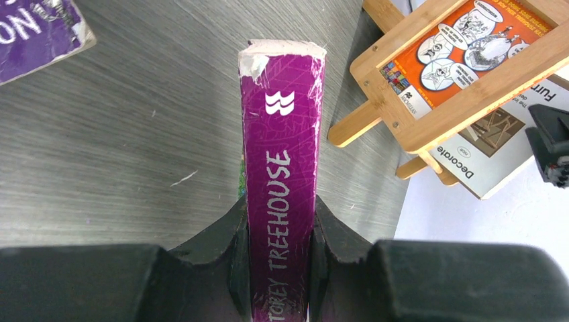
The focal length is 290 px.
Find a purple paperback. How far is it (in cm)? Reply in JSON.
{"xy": [281, 65], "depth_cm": 7.6}
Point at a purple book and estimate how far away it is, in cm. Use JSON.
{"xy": [46, 33], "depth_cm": 12.3}
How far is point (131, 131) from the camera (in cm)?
18.8
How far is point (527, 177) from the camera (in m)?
0.659
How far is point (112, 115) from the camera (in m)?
0.178
